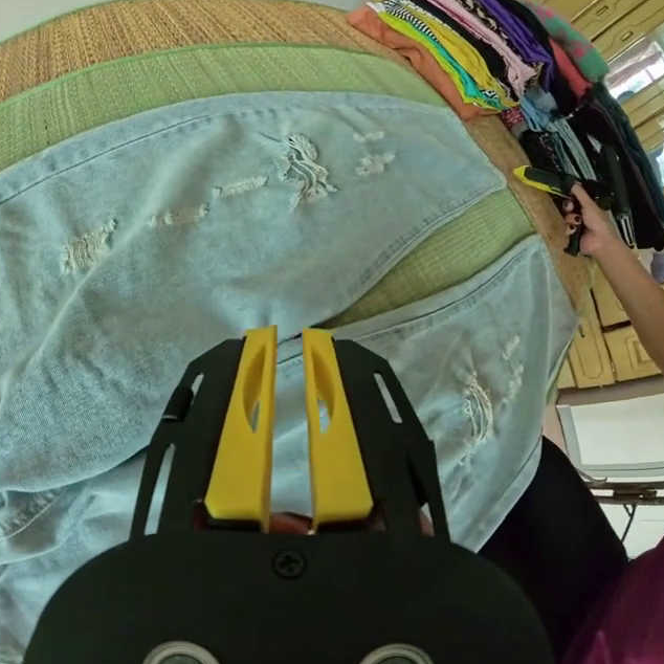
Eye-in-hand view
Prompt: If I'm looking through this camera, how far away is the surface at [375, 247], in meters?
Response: 0.310

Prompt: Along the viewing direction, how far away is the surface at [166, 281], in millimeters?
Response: 201

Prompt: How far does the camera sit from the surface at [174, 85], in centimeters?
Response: 26.4

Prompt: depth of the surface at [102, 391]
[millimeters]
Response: 142

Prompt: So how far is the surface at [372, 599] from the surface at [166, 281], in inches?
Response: 9.0

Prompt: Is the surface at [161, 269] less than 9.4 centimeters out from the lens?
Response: no

